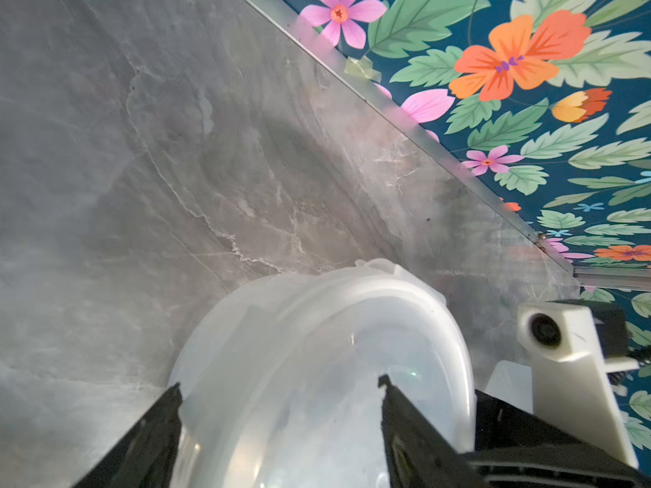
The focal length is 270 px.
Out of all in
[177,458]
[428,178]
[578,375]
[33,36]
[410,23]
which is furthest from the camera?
[428,178]

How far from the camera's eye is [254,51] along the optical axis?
0.575 feet

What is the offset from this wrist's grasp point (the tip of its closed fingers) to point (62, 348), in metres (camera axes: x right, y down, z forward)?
(-0.108, -0.006, 0.016)

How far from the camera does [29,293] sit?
0.103 m

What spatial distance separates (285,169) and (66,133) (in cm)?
11.9

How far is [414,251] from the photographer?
10.95 inches

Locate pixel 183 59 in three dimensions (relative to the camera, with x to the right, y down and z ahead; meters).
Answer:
(-0.082, -0.099, 0.147)

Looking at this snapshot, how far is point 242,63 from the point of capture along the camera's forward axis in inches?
6.68

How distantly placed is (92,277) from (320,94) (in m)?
0.187

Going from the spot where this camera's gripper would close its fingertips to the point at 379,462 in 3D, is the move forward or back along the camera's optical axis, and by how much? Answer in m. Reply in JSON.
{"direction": "forward", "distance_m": 0.040}

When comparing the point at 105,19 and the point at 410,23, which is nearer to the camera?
the point at 105,19

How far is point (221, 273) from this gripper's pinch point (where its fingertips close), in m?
0.088

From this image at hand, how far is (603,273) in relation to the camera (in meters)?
0.611

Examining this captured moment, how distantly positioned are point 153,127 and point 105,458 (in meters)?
0.139

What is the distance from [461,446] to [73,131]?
246 millimetres

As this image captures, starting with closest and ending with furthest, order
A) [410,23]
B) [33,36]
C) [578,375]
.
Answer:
1. [33,36]
2. [578,375]
3. [410,23]

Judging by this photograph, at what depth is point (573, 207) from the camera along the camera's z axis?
1.388 feet

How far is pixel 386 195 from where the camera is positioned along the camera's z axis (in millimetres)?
253

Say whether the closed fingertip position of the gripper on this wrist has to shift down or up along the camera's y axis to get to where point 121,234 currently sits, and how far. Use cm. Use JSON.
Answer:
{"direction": "up", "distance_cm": 5.6}

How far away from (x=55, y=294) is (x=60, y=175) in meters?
0.052

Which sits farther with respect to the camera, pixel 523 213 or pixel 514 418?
pixel 523 213

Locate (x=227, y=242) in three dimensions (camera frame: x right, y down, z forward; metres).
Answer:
(-0.061, -0.001, 0.160)

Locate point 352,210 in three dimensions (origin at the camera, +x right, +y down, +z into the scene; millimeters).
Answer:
(20, -25, 227)

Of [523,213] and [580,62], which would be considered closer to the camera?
[580,62]

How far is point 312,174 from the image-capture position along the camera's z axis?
202 millimetres

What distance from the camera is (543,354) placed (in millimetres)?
190
